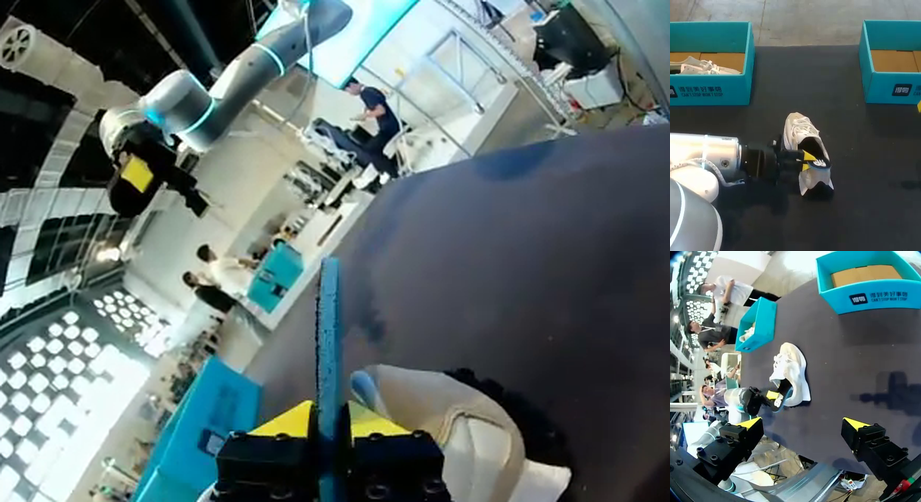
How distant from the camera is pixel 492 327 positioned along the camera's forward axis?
0.23 meters

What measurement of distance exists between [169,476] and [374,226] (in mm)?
665

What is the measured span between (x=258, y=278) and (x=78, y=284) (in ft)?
24.18

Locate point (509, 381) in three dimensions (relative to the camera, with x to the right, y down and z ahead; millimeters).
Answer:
(119, 86, 174)

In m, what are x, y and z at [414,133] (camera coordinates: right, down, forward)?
(1.135, -1.714, 4.172)

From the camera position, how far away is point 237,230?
6.41 m

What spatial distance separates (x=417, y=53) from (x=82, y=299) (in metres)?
8.41

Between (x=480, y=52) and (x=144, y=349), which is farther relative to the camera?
(x=144, y=349)

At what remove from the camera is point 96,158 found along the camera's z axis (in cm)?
448.0

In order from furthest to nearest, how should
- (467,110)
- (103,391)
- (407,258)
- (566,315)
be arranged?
(103,391), (467,110), (407,258), (566,315)

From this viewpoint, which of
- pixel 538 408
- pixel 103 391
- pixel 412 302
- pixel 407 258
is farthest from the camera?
pixel 103 391

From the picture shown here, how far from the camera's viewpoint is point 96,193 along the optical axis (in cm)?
493.5

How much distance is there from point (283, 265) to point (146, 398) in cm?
626.6

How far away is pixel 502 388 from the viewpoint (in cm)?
17.6

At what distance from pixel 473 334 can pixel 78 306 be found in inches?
335.74

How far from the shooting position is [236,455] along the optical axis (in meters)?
0.07

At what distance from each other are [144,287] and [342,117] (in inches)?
233.09

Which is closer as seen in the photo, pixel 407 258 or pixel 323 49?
pixel 407 258

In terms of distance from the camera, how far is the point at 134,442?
14.815 feet

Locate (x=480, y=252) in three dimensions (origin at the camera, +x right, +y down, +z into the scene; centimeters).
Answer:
(15.5, -0.1, 30.7)

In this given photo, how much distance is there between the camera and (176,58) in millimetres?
4587

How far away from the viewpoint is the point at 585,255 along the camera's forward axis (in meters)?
0.18

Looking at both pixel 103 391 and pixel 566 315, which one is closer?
pixel 566 315
